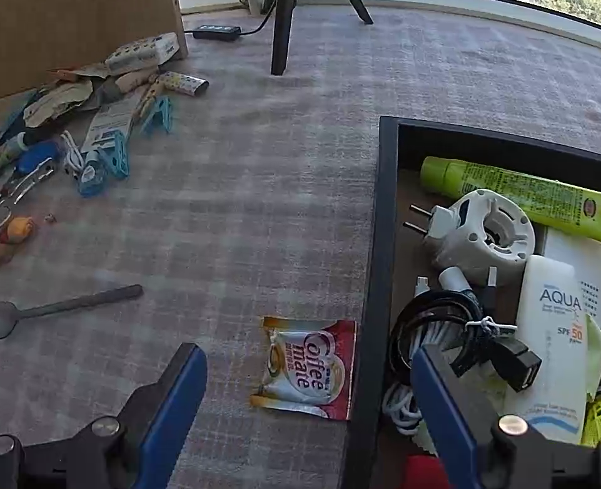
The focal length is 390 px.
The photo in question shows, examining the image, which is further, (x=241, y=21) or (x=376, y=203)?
(x=241, y=21)

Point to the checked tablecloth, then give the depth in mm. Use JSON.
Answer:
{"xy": [243, 183], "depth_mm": 310}

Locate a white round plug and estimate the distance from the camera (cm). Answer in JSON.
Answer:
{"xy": [484, 233], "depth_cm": 21.1}

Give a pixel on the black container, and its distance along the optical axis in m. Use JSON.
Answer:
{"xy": [384, 235], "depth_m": 0.219}

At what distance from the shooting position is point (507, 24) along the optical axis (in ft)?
1.42

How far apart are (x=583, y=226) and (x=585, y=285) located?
0.04m

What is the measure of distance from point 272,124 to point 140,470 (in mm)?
319

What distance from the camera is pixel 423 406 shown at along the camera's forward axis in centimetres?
9.9

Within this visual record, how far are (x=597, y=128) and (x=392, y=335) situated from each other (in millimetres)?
353

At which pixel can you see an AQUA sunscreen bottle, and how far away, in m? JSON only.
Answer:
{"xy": [555, 332], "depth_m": 0.162}

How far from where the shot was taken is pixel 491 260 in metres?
0.21

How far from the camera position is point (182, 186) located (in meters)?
0.31

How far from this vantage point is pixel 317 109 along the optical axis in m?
0.35

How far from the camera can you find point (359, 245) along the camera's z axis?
0.27 meters

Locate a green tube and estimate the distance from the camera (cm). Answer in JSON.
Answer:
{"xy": [513, 195], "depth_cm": 24.0}

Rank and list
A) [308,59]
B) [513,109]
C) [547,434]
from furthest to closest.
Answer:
[308,59], [513,109], [547,434]

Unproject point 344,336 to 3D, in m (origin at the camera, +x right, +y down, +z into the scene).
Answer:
(0.028, 0.058, 0.238)

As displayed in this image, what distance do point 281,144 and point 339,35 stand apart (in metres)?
0.20

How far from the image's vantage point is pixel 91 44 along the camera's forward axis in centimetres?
40.0

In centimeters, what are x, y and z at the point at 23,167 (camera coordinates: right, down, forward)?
(-29.7, -8.3, 32.9)

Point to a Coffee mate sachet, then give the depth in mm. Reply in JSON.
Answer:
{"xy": [306, 366], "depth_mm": 228}

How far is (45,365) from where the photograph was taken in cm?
24.1

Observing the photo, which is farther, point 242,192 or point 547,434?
point 242,192
